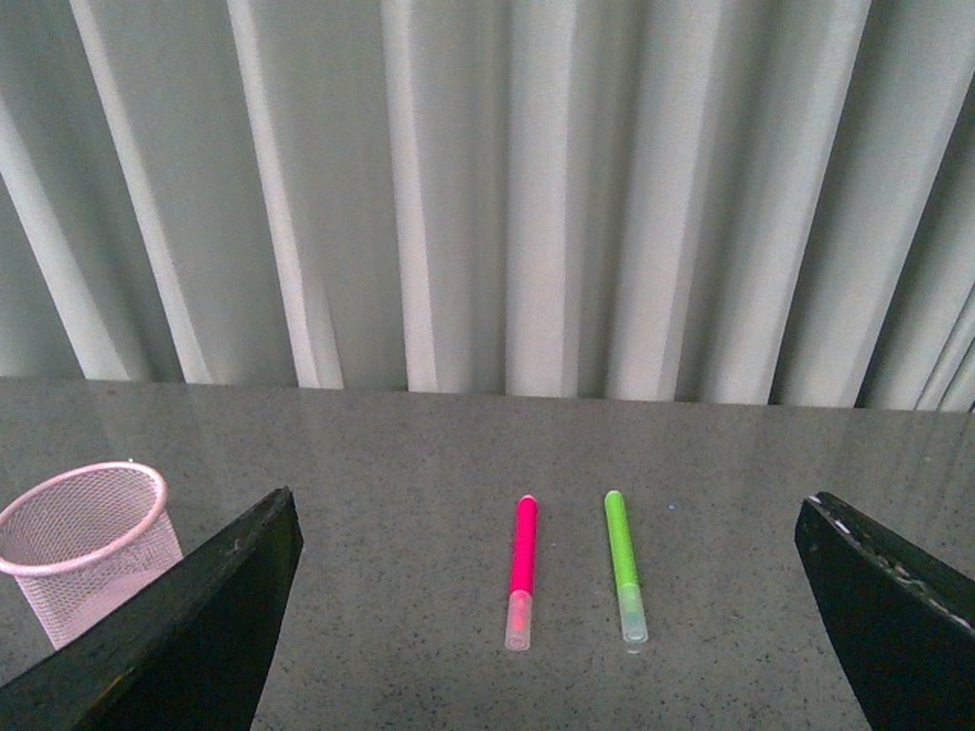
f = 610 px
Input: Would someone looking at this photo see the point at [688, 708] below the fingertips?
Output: yes
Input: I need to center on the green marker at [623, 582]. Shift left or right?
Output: right
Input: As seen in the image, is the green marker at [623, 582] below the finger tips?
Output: yes
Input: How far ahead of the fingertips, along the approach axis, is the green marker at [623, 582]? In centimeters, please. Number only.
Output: 21.4
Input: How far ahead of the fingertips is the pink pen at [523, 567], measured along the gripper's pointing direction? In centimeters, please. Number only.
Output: 22.5
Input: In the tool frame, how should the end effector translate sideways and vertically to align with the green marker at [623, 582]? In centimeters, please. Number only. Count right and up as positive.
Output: [8.5, -26.5]
